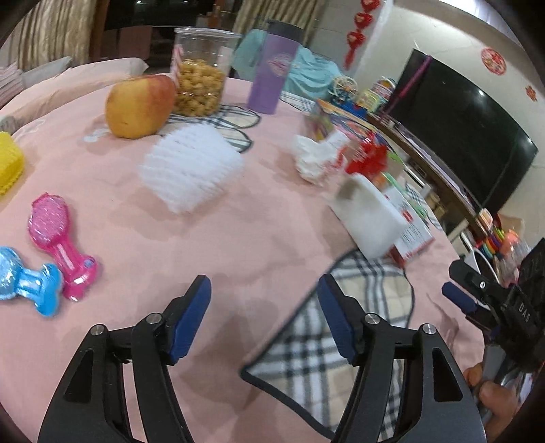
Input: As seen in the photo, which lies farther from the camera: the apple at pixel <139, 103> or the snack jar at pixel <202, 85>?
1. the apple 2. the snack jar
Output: 2.
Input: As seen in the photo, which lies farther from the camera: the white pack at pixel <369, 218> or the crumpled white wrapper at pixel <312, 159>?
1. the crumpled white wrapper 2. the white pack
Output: 1.
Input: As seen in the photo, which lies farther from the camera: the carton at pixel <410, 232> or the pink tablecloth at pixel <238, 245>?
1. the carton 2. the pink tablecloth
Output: 1.
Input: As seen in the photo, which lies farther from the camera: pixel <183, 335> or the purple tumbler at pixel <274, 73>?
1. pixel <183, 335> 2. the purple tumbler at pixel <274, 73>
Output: 2.
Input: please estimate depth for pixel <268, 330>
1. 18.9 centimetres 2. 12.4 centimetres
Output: 2.
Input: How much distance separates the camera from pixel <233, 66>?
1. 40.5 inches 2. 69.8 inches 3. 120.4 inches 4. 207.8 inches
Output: 2.
